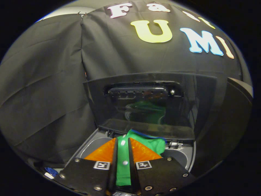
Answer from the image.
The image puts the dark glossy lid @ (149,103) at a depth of 21.8 cm.
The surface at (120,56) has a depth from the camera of 61.8 cm.
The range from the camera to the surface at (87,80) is 66.3 cm.
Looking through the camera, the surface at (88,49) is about 56.8 cm away.
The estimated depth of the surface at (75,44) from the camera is 50.1 cm.
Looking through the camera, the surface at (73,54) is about 51.7 cm away.
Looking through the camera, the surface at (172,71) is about 58.8 cm away.
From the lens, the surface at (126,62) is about 62.9 cm away.
